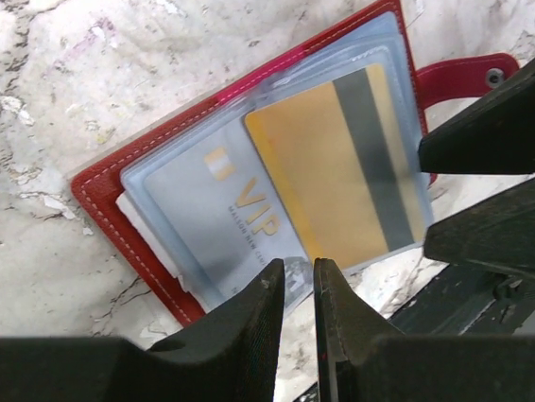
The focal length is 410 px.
**Question:** If a hook dragged the dark red card holder located at x=447, y=80 horizontally until it reached the nearer side edge of the picture, would it move right or left?
**Answer:** Right.

**Question:** If this photo were flipped left-to-right, on which side would the dark red card holder located at x=447, y=80 appear, right or left?
**Answer:** Left.

